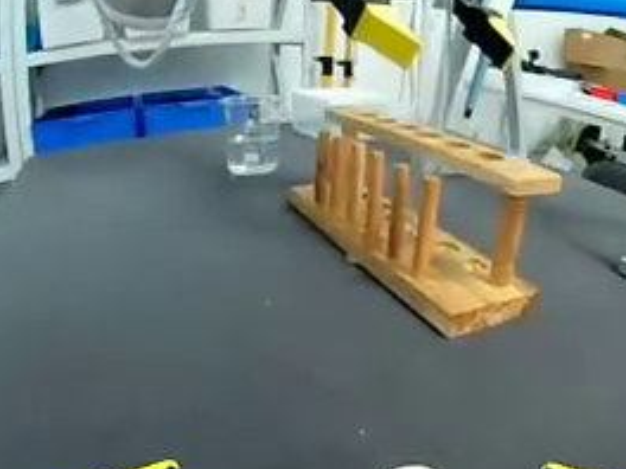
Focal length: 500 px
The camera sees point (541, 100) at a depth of 213.3 cm.
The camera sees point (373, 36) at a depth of 27.5 cm.
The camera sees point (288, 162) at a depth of 60.2 cm.
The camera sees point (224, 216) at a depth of 42.5 cm.
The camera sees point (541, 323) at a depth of 26.1 cm.
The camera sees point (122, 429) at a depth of 18.7 cm.
